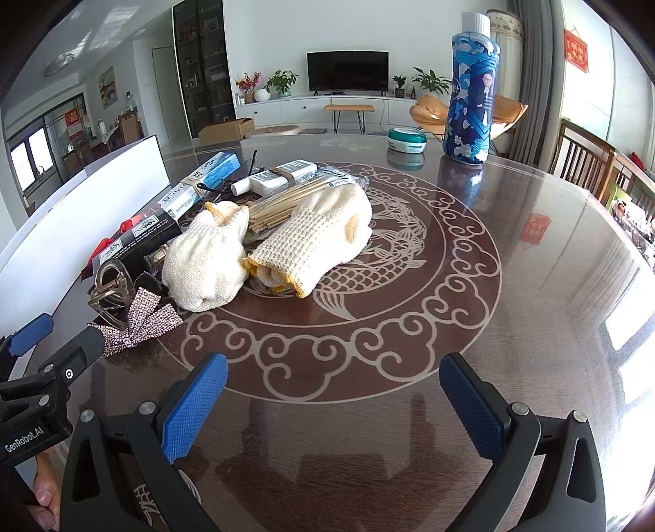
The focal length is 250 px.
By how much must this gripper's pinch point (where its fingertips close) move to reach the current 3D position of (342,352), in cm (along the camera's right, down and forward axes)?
(0.5, 0.7, 1.7)

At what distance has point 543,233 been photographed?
0.231 m

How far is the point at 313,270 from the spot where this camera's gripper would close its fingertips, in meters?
0.054

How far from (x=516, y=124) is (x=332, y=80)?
2.028 meters

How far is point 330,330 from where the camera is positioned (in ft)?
0.518

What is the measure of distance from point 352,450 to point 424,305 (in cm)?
10.8

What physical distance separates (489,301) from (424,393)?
0.305 ft

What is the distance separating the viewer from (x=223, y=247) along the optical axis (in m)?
0.159

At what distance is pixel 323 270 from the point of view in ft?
0.555

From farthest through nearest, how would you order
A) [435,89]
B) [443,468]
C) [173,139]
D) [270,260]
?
[173,139]
[435,89]
[270,260]
[443,468]

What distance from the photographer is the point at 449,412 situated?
0.116 metres

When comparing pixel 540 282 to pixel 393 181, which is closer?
pixel 540 282

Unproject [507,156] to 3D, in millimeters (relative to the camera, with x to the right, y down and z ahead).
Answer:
(1878, -1333, 1962)

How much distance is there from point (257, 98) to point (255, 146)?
2.771 metres

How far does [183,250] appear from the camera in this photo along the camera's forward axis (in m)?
0.150

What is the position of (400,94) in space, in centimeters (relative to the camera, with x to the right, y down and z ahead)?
(74.5, -203.4, 211.4)

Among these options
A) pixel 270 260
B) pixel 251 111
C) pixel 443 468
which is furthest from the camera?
pixel 251 111

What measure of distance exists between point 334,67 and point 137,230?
2935mm

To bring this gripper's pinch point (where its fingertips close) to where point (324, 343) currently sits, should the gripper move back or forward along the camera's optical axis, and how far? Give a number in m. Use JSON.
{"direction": "forward", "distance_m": 0.022}

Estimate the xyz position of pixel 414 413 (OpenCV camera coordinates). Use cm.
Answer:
(4.5, 7.2, 11.8)

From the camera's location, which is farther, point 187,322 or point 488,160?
point 488,160

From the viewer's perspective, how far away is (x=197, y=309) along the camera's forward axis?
0.164 meters

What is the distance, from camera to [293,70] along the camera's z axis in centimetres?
212.9

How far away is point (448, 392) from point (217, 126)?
3144 mm

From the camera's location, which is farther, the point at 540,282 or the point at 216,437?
the point at 540,282

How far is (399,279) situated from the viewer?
186 millimetres

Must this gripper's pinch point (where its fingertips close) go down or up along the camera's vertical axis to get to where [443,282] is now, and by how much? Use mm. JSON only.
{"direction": "up", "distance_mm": 35}
